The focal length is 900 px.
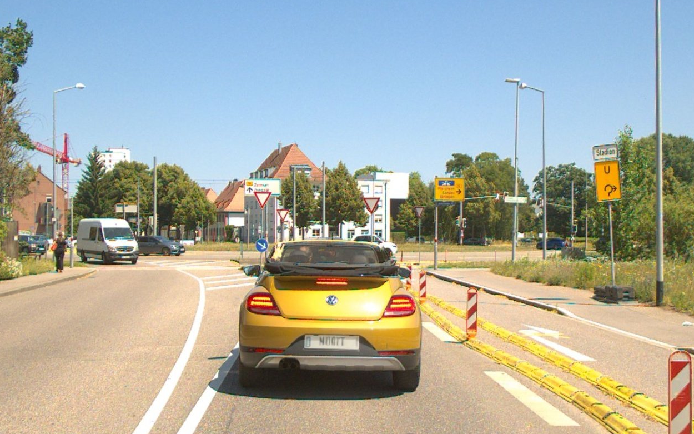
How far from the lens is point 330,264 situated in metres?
9.50

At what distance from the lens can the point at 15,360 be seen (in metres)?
11.3

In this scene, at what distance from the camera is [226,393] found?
8.46 m

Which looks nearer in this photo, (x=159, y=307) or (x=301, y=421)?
(x=301, y=421)

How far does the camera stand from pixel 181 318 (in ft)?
53.9

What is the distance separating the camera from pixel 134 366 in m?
10.5

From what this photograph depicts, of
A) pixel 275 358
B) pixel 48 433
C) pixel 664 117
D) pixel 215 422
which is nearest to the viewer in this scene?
pixel 48 433

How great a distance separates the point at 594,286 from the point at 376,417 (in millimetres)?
18423

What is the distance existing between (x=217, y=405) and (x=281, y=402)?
604 millimetres

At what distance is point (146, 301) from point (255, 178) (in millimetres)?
23764

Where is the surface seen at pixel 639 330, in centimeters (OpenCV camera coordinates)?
(496, 184, 1525)

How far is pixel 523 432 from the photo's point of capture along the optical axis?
7.09 m

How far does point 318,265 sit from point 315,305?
1.42m

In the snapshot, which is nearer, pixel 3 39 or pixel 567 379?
pixel 567 379

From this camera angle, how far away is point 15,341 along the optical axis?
529 inches

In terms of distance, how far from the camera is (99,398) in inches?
332

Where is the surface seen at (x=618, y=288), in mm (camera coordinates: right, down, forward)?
(6181, 1539, 20457)

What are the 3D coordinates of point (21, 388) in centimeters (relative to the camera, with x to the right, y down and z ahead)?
(-331, 166, 906)

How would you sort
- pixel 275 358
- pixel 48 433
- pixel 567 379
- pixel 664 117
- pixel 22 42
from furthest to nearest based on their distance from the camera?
pixel 22 42 > pixel 664 117 > pixel 567 379 > pixel 275 358 > pixel 48 433

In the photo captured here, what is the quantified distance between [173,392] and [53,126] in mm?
46501

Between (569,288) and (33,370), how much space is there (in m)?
17.8

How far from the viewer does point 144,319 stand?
1646 cm

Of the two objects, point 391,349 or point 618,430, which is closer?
point 618,430
